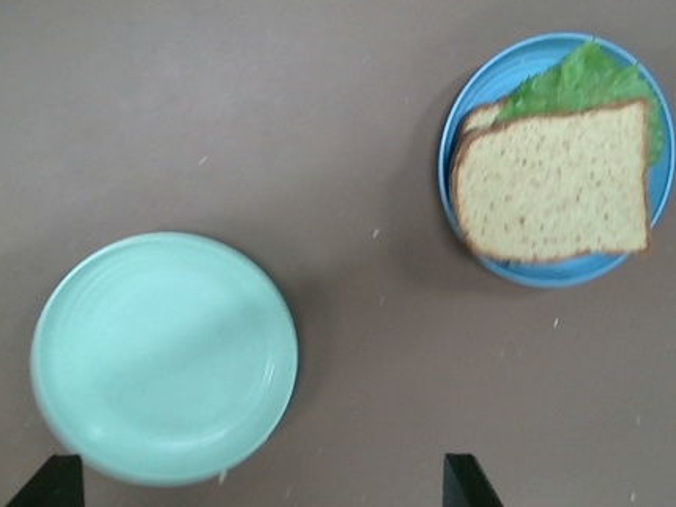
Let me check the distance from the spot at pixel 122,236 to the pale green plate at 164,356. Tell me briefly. 10.0 centimeters or so.
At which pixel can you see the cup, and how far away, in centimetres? No cup in view, so I can't say.
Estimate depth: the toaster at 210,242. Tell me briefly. I don't see any toaster in this image.
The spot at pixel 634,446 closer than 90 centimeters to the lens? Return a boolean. True
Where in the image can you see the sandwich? 552,180
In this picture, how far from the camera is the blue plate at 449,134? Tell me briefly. I'd estimate 48.9 centimeters.
